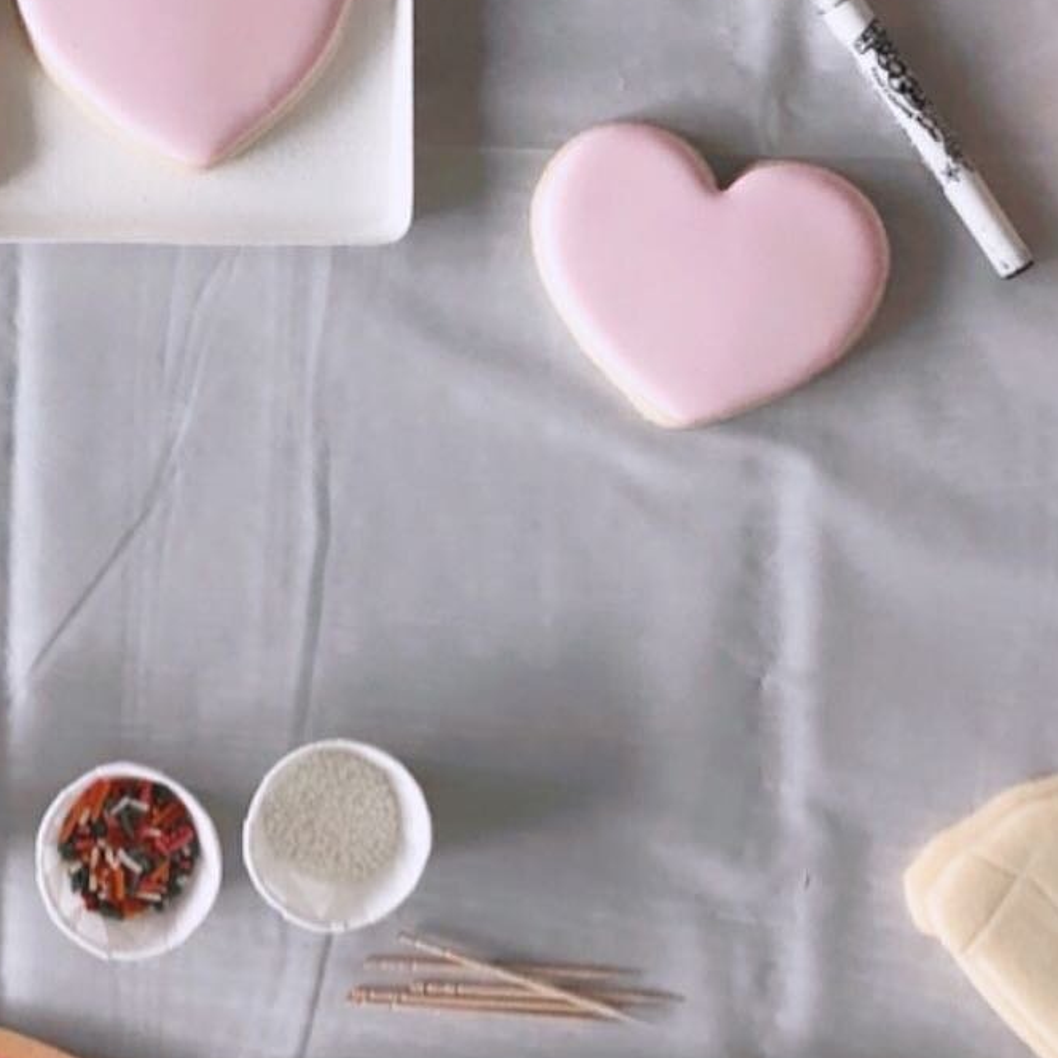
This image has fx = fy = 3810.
Find the distance between the white rectangular ceramic tray at [7, 102] and the camera. (Unit: millimetres)
Answer:
The estimated depth of the white rectangular ceramic tray at [7, 102] from the camera is 913 millimetres.
Find the distance between the white edible marker pen at [867, 43] and the camera. (Unit: millimetres)
Answer:
The estimated depth of the white edible marker pen at [867, 43] from the camera is 904 millimetres.
Find the distance between the pink heart cookie at [703, 270] and the camera. (Unit: millimetres)
Answer:
The estimated depth of the pink heart cookie at [703, 270] from the camera is 896 millimetres.
Find the distance between the point at [507, 870] and the camera. (Unit: millimetres)
Answer:
The estimated depth of the point at [507, 870] from the camera is 901 millimetres.
Find the distance between the point at [171, 674] and the camera. (Unit: millimetres)
Answer:
The estimated depth of the point at [171, 674] from the camera is 907 millimetres.
Find the distance between the point at [550, 952] and the camera. (Unit: millimetres)
Answer:
The estimated depth of the point at [550, 952] from the camera is 900 millimetres.
the depth at the point at [529, 650]? (Unit: millimetres)
Answer:
Measured from the camera, the point at [529, 650] is 905 millimetres away.
Length of the straight line joining the pink heart cookie at [703, 270] and the white edible marker pen at [867, 43]? (Unit: millimetres)
Answer:
A straight line from the pink heart cookie at [703, 270] to the white edible marker pen at [867, 43] would be 68 millimetres long.
